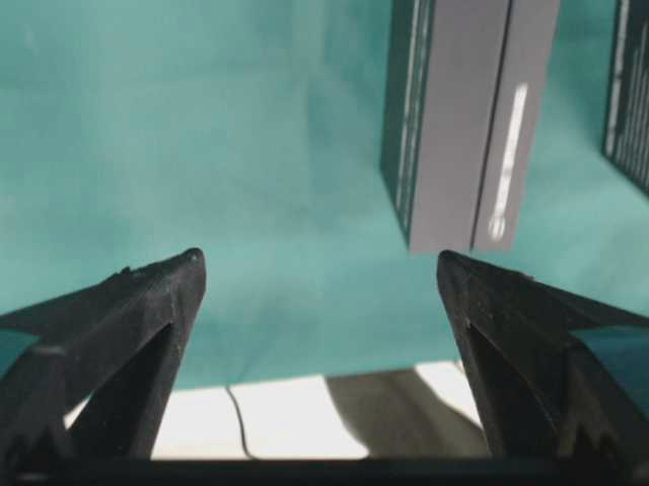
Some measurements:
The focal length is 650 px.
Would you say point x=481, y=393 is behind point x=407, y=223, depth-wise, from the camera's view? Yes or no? No.
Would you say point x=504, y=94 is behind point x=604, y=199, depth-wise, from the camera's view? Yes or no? No.
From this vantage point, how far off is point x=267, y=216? Approx. 15.8 inches.
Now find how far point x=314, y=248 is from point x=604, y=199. Approx. 7.6 inches.
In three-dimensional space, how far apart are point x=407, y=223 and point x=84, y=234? Approx. 7.9 inches.
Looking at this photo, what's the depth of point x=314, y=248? Approx. 16.4 inches.
